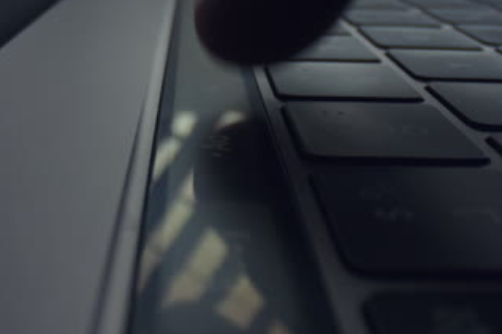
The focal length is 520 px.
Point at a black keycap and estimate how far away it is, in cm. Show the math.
Pixel: (379, 133)
Edge pixels: (289, 121), (479, 149)
Size in pixels = √((479 - 289)² + (149 - 121)²) = 192 px
True size ≈ 1.7 cm
Depth = focal length · true size / size in pixels = 520 · 1.7 / 192 = 4.6 cm
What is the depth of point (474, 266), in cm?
3.1
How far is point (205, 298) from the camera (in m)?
0.029
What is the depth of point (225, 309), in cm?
2.9
